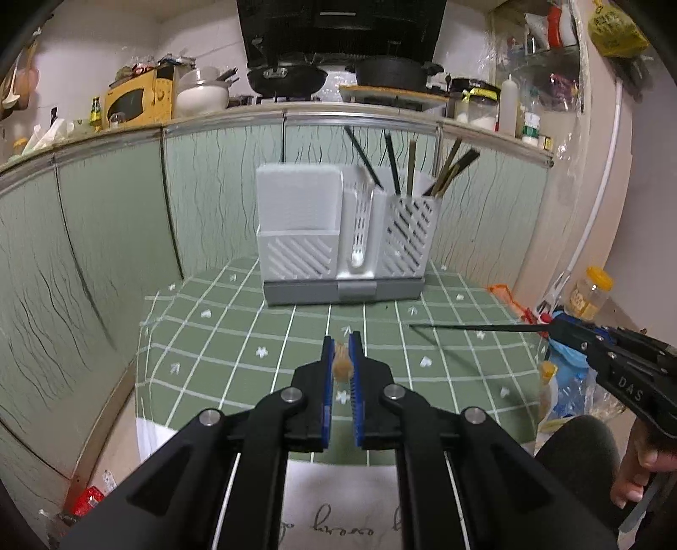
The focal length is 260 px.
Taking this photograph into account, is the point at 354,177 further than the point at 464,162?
Yes

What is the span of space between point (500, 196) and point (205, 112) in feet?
3.205

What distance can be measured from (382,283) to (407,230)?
81 mm

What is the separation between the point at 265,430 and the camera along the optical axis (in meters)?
0.061

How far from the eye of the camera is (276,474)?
46 millimetres

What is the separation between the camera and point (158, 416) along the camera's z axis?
19.0cm

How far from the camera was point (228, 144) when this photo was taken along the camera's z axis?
0.664 m

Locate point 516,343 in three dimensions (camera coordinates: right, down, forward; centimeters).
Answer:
(25.7, 9.0, 30.7)

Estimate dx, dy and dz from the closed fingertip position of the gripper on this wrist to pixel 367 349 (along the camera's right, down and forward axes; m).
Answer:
(0.034, 0.046, 0.173)

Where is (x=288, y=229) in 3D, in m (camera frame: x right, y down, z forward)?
(-0.064, -0.067, 0.326)

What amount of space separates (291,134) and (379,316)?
587 millimetres

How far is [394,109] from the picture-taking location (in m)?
0.600

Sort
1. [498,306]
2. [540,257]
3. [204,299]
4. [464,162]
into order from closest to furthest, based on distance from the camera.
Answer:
[464,162], [204,299], [498,306], [540,257]

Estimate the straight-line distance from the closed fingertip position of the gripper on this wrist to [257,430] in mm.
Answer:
74

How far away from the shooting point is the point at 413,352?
30.0 centimetres

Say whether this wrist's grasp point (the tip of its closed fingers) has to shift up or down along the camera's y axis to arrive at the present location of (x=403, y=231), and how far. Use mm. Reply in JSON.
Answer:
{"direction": "up", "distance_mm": 101}

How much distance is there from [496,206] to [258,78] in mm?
948

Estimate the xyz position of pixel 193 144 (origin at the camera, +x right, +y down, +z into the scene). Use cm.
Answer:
(-46.8, -44.0, 65.8)

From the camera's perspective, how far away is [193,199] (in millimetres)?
759

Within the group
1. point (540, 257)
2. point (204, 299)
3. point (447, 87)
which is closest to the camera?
point (204, 299)

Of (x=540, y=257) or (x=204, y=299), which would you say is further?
(x=540, y=257)

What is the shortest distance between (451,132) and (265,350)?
28.51 inches

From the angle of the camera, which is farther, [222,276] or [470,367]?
[222,276]

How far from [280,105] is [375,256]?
581mm

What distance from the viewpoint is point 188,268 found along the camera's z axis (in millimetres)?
908

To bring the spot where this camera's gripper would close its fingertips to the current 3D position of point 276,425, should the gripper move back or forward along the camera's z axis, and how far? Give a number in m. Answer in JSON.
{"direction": "back", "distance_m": 0.068}

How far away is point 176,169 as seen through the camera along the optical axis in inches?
27.46
